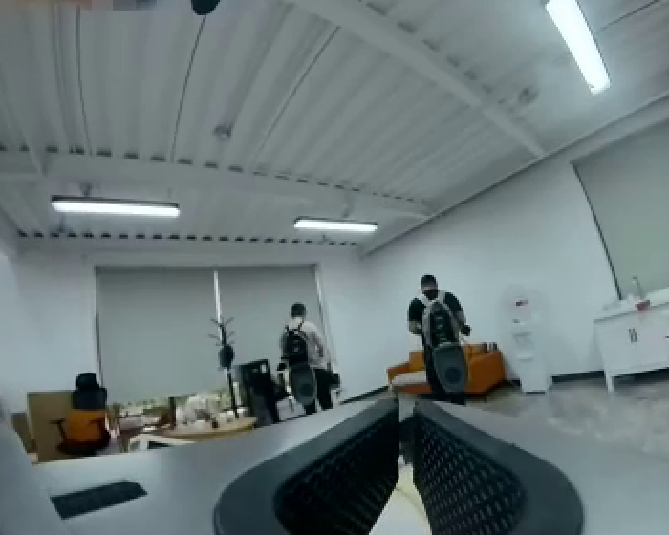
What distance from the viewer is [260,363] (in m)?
3.873

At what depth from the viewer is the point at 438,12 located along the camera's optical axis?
1.315 meters

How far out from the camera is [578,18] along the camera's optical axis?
90.5 centimetres

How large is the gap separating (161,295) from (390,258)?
3637 mm

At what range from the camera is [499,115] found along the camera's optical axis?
2021mm

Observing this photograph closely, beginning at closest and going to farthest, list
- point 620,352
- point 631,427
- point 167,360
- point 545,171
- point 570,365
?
point 631,427
point 620,352
point 570,365
point 545,171
point 167,360

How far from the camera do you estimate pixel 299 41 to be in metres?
1.526

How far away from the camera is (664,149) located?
1.607m

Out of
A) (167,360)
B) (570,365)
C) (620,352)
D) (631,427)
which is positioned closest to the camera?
(631,427)

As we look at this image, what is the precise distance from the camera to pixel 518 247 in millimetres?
3095

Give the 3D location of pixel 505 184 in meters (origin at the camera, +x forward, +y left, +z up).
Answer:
(3.234, -2.202, 1.105)

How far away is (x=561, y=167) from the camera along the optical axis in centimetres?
260.9

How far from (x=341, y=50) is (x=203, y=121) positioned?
1169 mm

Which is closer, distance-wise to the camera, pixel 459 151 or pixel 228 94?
pixel 228 94

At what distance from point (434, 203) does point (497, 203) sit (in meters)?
0.955

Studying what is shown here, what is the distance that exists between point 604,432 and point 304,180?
139.92 inches

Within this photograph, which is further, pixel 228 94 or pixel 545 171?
pixel 545 171

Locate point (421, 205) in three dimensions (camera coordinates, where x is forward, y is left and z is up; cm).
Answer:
(404.7, -125.8, 92.3)

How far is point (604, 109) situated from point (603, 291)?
202.4 cm

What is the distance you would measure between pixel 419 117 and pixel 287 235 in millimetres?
2885

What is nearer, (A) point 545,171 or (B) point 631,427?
(B) point 631,427

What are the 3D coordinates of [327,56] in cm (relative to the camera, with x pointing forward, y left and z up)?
(165.6, 10.6, 137.0)

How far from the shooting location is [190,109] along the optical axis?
76.62 inches
